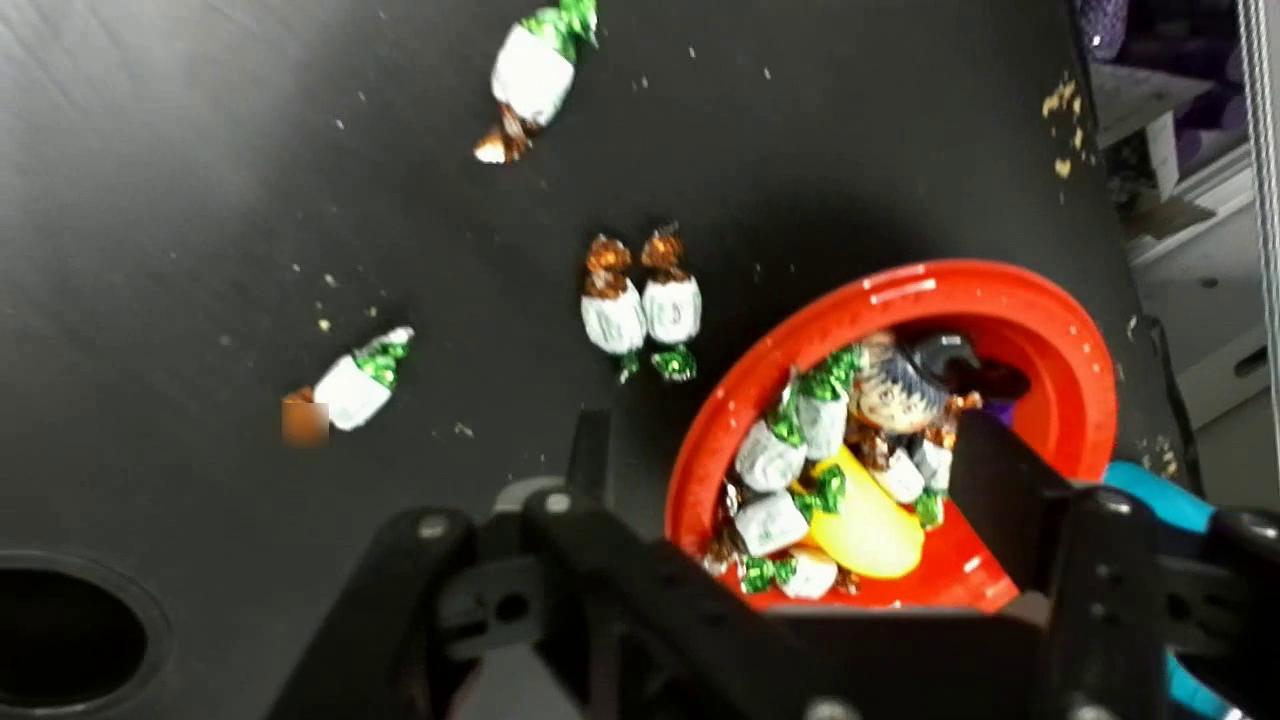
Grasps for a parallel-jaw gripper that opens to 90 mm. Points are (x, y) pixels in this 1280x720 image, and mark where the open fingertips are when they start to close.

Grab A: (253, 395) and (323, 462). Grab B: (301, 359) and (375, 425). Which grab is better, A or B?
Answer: B

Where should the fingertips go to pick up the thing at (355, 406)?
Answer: [[281, 312], [433, 435]]

